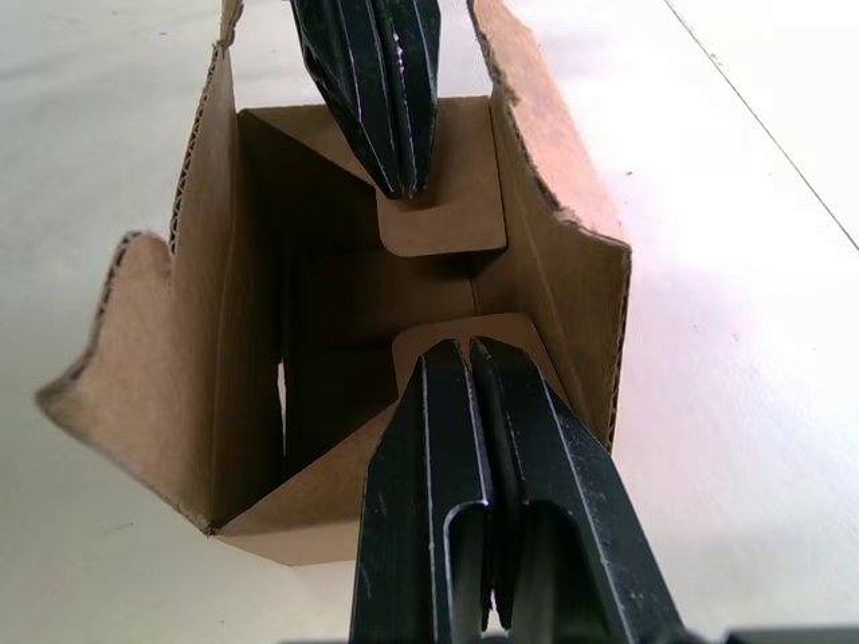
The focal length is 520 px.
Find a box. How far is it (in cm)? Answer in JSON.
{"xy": [290, 267], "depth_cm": 16.4}
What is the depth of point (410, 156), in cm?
11.4
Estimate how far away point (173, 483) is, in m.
0.071
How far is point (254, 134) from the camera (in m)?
0.136
